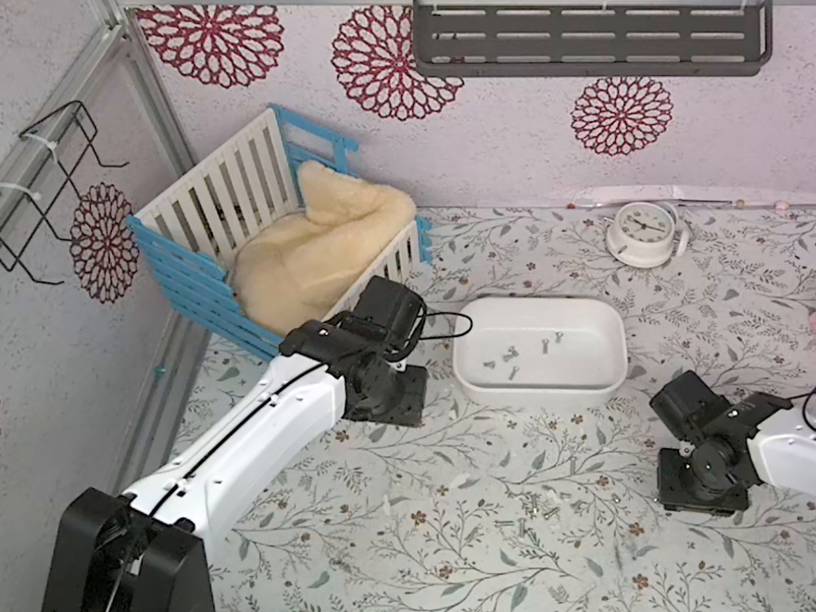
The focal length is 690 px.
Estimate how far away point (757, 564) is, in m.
0.851
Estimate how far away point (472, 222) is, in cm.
123.0
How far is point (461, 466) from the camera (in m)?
0.934
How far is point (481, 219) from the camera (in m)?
1.236
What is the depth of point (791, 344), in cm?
105.6
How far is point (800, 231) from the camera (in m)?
1.217
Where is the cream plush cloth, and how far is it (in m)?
(346, 219), 1.117 m
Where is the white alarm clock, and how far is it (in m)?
(644, 233), 1.151 m
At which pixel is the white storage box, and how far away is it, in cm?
(514, 343), 105.3 cm
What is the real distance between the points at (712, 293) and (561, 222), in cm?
28.7
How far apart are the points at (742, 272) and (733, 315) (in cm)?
9.2
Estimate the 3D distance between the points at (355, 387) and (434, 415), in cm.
39.5
